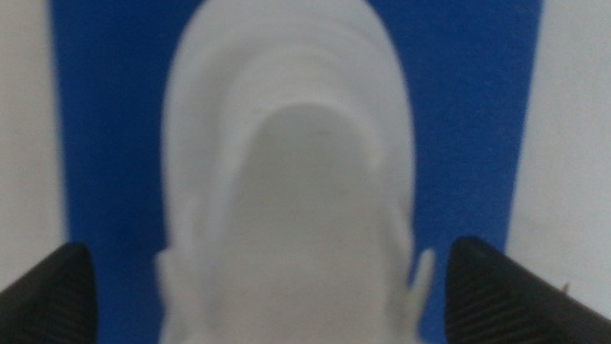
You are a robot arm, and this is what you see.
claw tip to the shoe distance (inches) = 1.1
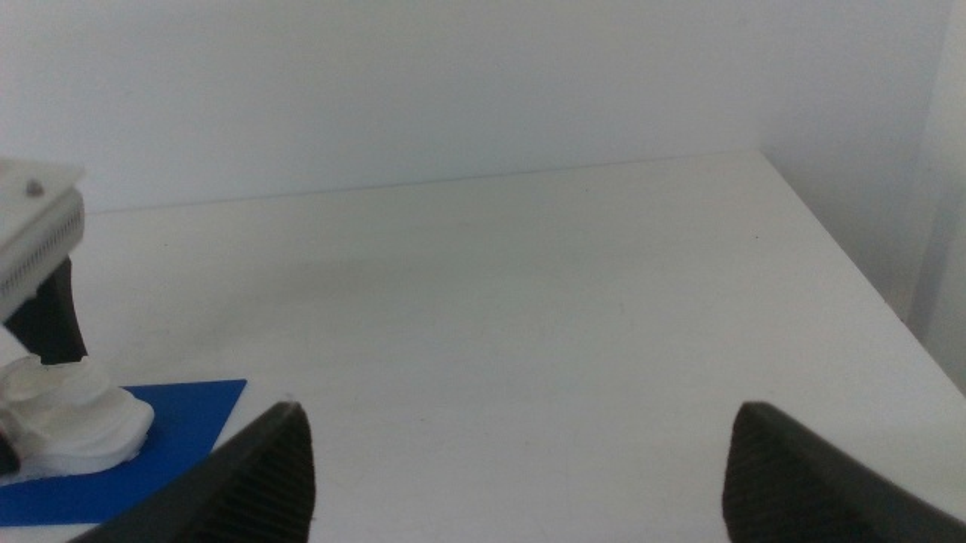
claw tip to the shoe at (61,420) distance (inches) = 12.4
